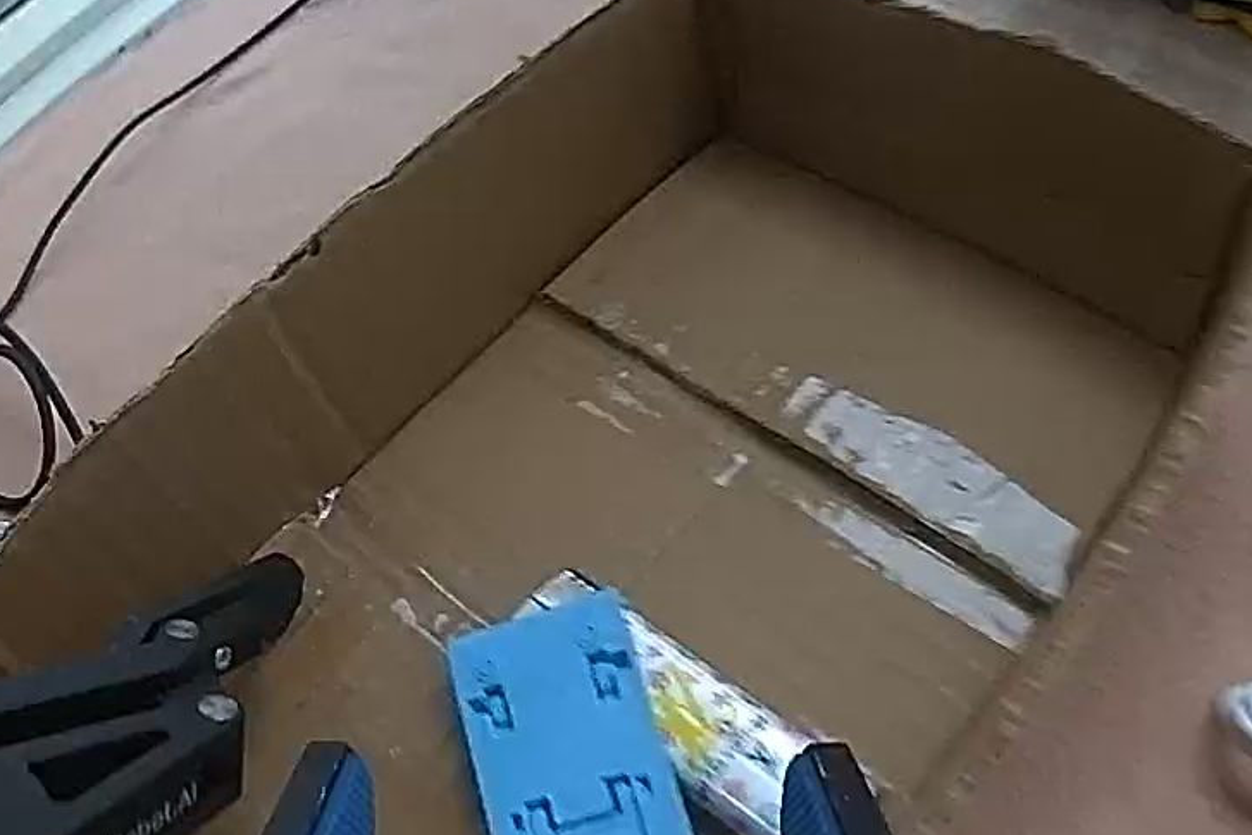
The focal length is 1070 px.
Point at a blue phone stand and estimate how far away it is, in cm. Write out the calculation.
Location: (586, 822)
Edge pixels: (482, 820), (678, 771)
Span in the image = sqrt((678 - 482)**2 + (820 - 771)**2) = 202 px
Actual span ~ 3.8 cm
Distance = focal length * actual span / span in the image = 1070 * 3.8 / 202 = 20.1 cm
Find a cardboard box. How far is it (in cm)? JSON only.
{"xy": [1156, 486], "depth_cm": 15.1}
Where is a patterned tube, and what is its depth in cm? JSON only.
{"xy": [717, 737], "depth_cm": 19.7}
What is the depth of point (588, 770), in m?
0.19
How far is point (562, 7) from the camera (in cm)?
36.3
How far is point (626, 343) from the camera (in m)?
0.26
